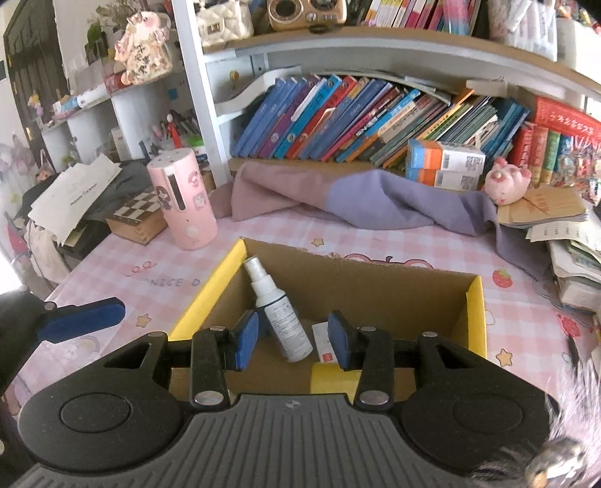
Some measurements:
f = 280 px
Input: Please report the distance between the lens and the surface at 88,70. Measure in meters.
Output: 0.787 meters
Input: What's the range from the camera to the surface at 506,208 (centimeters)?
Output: 38.2 centimeters
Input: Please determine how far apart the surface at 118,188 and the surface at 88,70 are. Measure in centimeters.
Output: 80.5 centimeters
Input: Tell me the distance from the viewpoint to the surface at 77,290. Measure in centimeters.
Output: 43.1 centimeters
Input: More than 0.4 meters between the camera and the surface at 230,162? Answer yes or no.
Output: Yes
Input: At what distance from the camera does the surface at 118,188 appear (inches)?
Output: 23.2 inches
